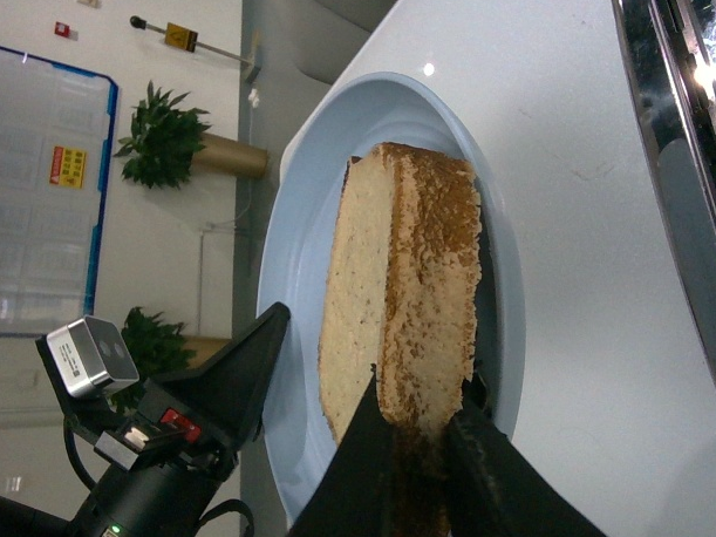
**camera to the plate at [299, 253] longer than camera to the bread at [403, 290]?**
yes

**distance camera pixel [325, 245]
Tell me briefly.**
Roughly 25.7 cm from the viewpoint.

**Give me the depth of pixel [694, 305]. Tell me briefly.**
Close to 15.0 cm.

**is pixel [299, 338] closer than 20 cm to the camera**
no

**Depth of pixel [632, 21] from the viewer? Tell me briefly.**
Close to 17.8 cm.

